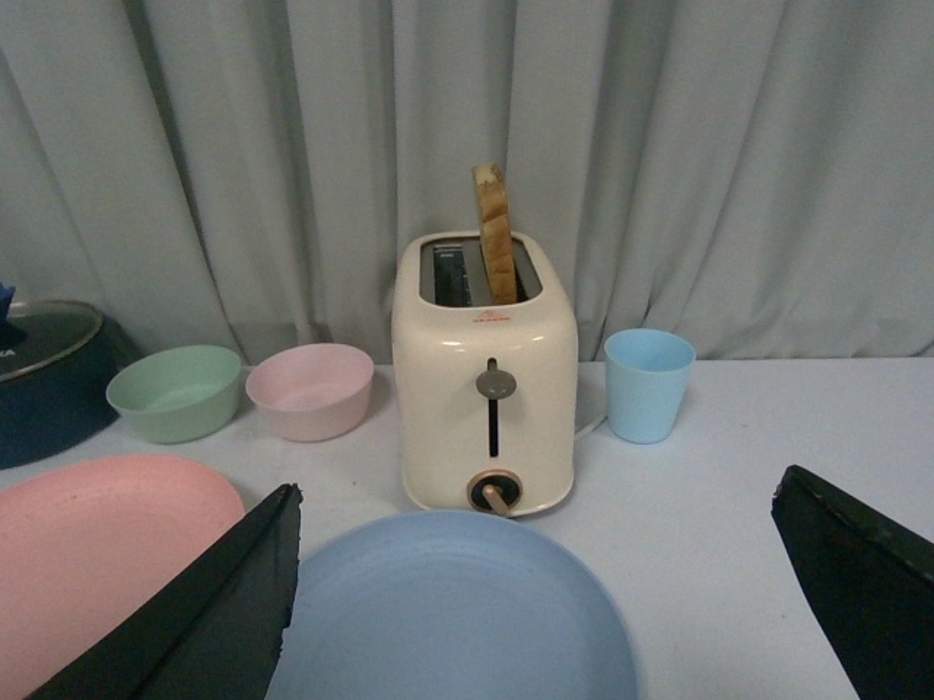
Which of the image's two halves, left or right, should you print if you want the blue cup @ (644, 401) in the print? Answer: Right
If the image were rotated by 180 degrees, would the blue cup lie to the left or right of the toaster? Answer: Left
